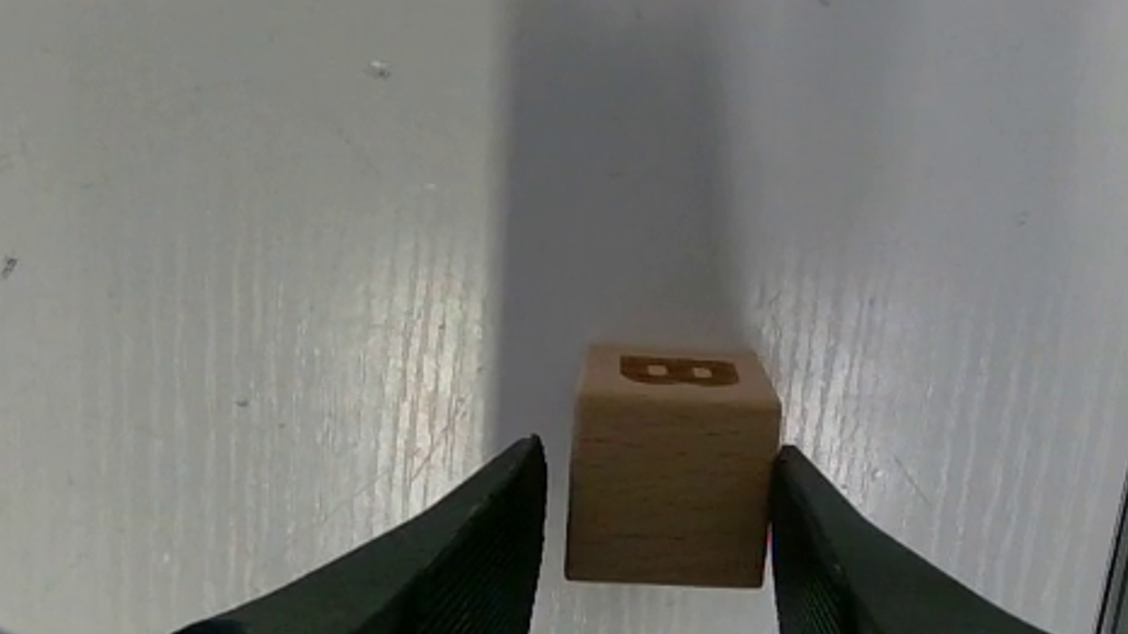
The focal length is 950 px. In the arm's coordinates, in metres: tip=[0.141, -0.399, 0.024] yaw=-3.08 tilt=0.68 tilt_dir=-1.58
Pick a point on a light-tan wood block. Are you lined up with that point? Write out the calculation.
Light-tan wood block: at (676, 441)
Where the gripper would land if it went straight down: (653, 457)
Error right in the image ≈ 0.002 m
Error up in the image ≈ 0.007 m
Image right, in the arm's axes = (cos(yaw), sin(yaw)) = (cos(-3.08), sin(-3.08)) = (-0.998, -0.062)
Image up, in the arm's axes = (-sin(yaw), cos(yaw)) = (0.062, -0.998)
Move = error right × image right + error up × image up = 0.002 × (-0.998, -0.062) + 0.007 × (0.062, -0.998) = (-0.002, -0.007) m
Goal = tip + move = (0.141, -0.399) + (-0.002, -0.007) = (0.139, -0.406) m
Length of the move = √((-0.002)² + (-0.007)²) = 0.007 m
Lined up (within 0.02 m)? 0.007 < 0.02, so yes
